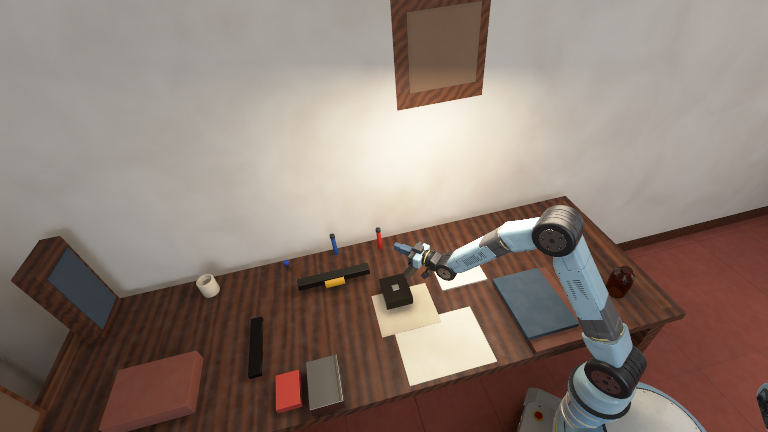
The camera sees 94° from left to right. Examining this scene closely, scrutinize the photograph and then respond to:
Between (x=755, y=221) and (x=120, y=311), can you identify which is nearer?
(x=120, y=311)

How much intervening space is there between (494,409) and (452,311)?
2.718ft

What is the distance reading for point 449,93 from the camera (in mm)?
1580

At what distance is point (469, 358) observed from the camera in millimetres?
1399

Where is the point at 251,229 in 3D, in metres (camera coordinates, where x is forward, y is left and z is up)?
(1.795, 0.662, -0.067)

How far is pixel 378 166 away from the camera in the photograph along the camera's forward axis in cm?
173.5

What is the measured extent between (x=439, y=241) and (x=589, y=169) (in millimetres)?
1010

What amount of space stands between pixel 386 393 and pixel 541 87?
1487 millimetres

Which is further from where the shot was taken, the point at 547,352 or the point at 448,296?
the point at 448,296

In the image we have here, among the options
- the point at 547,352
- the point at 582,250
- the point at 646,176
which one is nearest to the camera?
the point at 582,250

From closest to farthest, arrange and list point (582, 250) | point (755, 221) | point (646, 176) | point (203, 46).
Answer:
point (582, 250), point (203, 46), point (646, 176), point (755, 221)

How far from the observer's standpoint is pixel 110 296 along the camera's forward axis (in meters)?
1.685

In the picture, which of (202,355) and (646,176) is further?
(646,176)

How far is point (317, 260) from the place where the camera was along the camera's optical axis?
6.106 ft

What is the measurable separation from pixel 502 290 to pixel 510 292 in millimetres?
33

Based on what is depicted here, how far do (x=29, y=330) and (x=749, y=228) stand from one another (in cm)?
479.8

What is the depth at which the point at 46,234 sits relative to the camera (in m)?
1.556

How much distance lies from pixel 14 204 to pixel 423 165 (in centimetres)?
173.0

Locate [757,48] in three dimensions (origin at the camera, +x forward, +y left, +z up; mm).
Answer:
(1819, -1891, 848)

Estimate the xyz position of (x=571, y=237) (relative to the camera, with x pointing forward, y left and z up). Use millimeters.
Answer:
(935, -488, -56)

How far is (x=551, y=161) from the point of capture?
6.493 ft

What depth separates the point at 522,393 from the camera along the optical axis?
2025 mm

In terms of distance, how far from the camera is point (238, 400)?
1.357 meters
